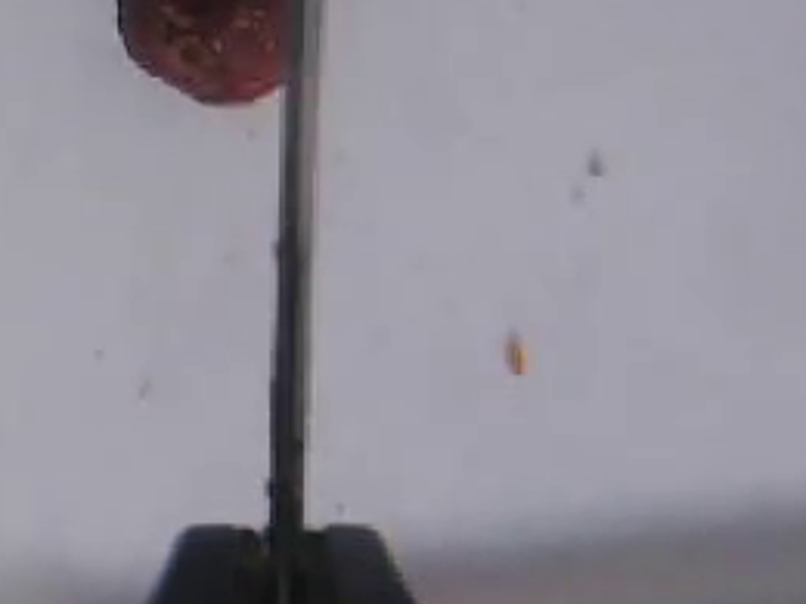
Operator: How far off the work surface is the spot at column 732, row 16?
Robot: 0.0 inches.
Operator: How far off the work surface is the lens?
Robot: 8.7 inches.
